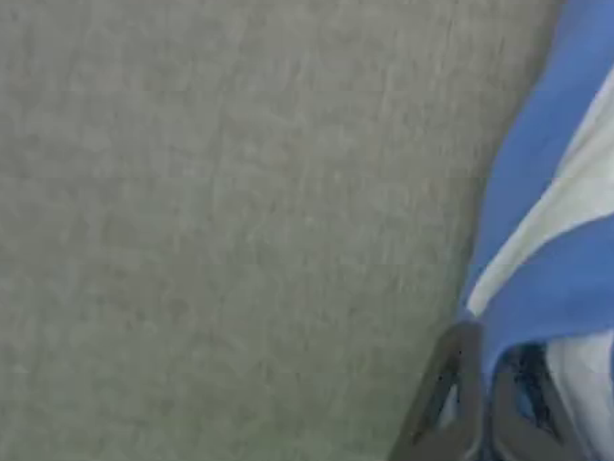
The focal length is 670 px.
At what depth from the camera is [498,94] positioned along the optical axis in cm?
13.4

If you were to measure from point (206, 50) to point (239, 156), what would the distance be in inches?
0.84

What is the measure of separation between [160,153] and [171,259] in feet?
0.065

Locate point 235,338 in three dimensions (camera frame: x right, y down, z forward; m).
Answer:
(-0.013, 0.020, 0.129)

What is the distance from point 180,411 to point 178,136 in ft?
0.167

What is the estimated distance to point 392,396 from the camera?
12.6 cm

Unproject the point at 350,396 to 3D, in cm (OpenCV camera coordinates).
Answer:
(0.8, 3.1, 12.6)

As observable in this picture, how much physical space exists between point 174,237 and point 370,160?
0.128 ft

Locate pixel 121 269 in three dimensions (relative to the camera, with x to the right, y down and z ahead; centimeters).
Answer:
(-3.3, 0.7, 13.2)

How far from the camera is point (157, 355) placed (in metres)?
0.129

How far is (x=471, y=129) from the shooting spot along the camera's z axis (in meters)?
0.132

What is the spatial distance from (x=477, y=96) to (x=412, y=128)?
0.049 ft

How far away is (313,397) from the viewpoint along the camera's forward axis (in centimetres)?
12.7

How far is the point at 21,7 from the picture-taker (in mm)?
139

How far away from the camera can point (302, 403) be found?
0.415 ft

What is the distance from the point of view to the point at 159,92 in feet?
0.446

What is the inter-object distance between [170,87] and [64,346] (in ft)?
0.168

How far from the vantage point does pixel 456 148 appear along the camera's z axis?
13.2 centimetres
